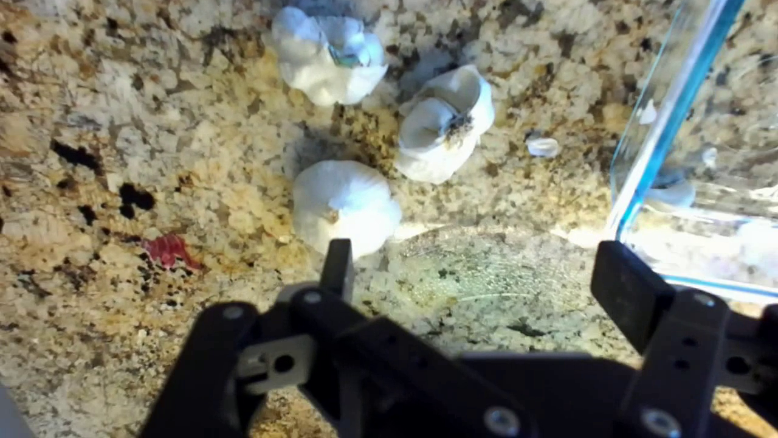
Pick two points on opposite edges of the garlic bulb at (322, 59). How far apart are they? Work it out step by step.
Actual size ≈ 5.5 cm
Edge pixels: (275, 50), (386, 71)
Apparent size = √((386 - 275)² + (71 - 50)²) = 113 px
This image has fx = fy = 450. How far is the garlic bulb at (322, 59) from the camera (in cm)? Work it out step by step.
Depth = focal length × actual size / apparent size = 450 × 5.5 / 113 = 21.9 cm
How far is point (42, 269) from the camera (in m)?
0.323
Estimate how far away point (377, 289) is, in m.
0.310
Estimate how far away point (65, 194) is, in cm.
29.0
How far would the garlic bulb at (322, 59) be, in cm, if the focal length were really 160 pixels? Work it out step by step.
Depth = focal length × actual size / apparent size = 160 × 5.5 / 113 = 7.8 cm
